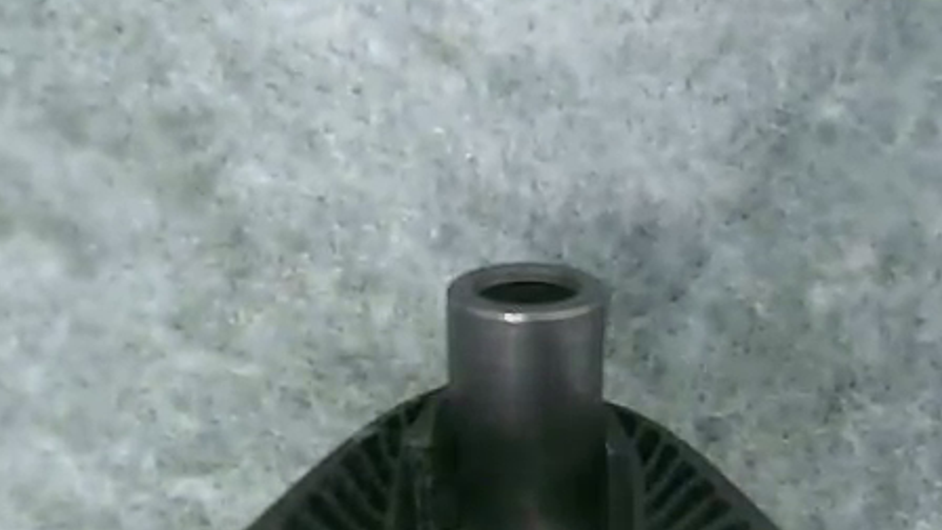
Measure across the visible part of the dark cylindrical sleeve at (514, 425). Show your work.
Real size ≈ 1.9 cm
Edges: (444, 425), (604, 425)
Size in pixels = 604 − 444 = 160 px
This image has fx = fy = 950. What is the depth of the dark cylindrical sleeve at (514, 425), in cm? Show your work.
Depth = focal length × real size / size in pixels = 950 × 1.9 / 160 = 11.3 cm
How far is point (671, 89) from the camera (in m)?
0.14
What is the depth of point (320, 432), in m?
0.13
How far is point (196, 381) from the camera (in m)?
0.13
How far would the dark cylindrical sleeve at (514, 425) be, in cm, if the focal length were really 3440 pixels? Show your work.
Depth = focal length × real size / size in pixels = 3440 × 1.9 / 160 = 40.9 cm
